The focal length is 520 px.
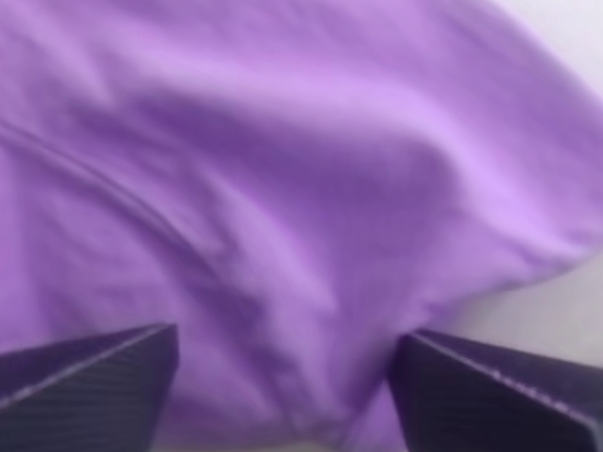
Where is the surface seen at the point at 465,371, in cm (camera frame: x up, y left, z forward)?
(-2.1, -2.4, 7.1)

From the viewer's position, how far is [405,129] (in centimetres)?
11.4

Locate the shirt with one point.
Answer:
(196,84)

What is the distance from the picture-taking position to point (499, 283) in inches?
4.49

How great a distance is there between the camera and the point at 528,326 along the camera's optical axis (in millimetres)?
146

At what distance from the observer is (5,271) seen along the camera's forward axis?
4.77 inches

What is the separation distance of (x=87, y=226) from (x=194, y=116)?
0.038m

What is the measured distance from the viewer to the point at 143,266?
0.392ft

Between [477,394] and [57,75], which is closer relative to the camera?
[477,394]

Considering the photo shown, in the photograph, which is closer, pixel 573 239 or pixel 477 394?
pixel 477 394

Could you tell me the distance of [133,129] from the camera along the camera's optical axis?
0.389ft

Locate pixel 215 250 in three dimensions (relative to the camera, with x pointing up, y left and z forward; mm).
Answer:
(-6, 19, 117)

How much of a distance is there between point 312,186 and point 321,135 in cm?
1.2

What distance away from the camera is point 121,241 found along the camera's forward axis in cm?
12.0

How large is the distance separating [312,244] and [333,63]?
0.142 ft

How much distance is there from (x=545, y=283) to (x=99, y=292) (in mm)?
126

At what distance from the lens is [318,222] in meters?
0.119
